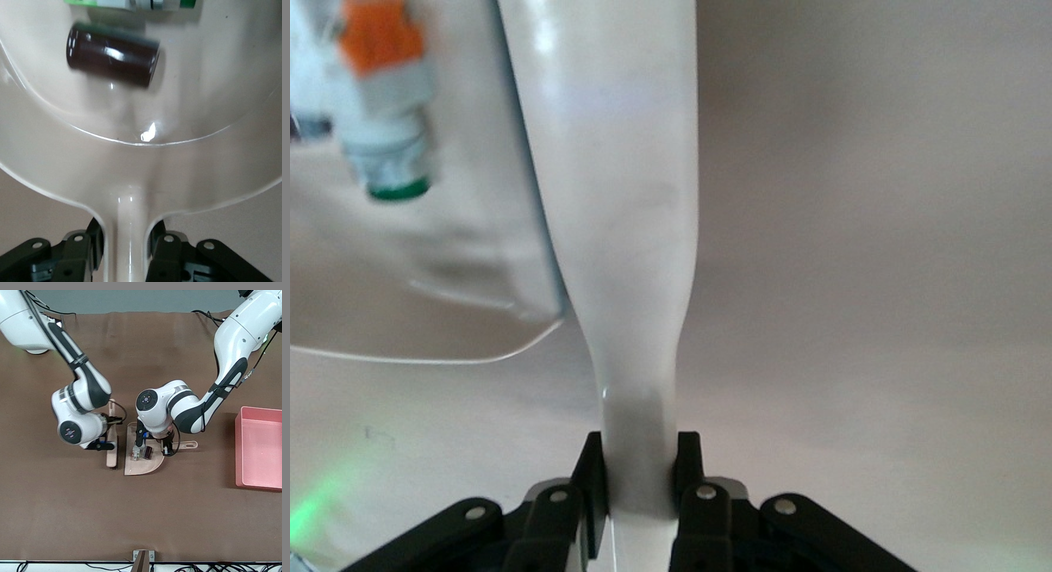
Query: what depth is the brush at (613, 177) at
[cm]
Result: about 12.4 centimeters
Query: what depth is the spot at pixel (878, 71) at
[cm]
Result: about 14.8 centimeters
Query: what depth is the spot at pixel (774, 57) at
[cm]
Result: about 15.3 centimeters
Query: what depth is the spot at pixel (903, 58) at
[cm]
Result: about 14.5 centimeters
